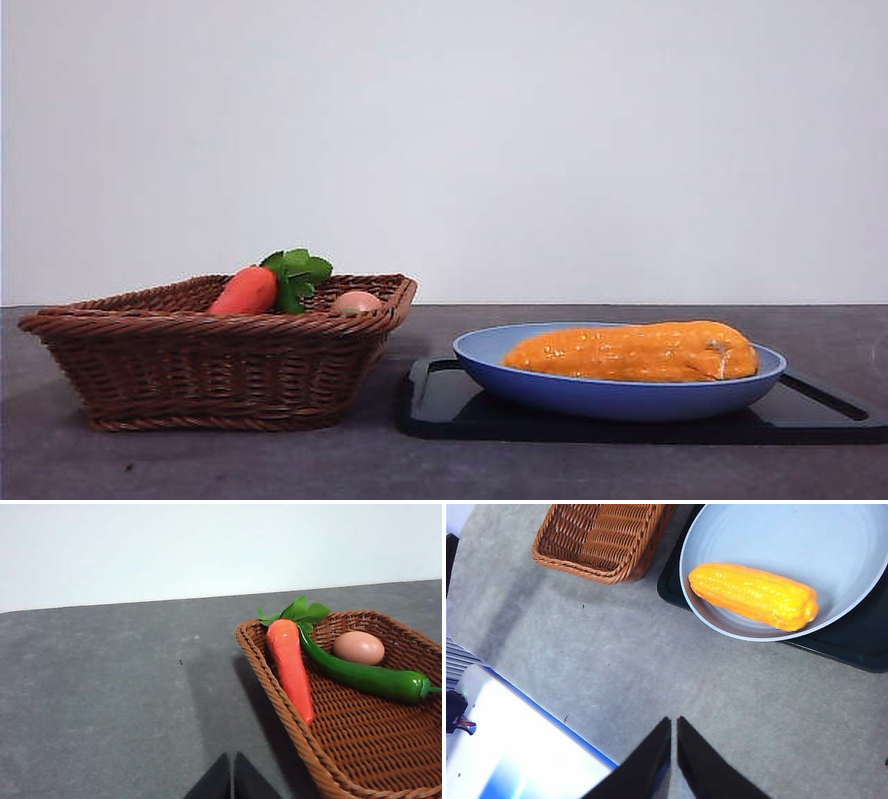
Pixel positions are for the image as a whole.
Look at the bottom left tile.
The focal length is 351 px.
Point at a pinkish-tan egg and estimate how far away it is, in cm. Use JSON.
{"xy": [358, 647], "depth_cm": 40.8}
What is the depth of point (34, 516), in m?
0.611
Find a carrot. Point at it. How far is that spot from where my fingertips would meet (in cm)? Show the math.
Where the fingertips would meet: at (235, 762), depth ≈ 12.3 cm
Carrot: at (293, 666), depth ≈ 36.3 cm
Forward = object depth - fingertip depth = 36.3 - 12.3 = 24.0 cm
Right of the fingertips ≈ 6.1 cm
Down from the fingertips ≈ -4.2 cm
Straight-line distance = √(forward² + right² + down²) = √(24.0² + 6.1² + (-4.2)²) = 25.1 cm
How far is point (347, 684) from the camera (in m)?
0.385
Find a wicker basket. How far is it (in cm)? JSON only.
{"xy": [382, 755], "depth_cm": 30.0}
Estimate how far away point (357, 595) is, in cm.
73.1
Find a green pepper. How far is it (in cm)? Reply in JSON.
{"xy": [366, 677], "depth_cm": 36.7}
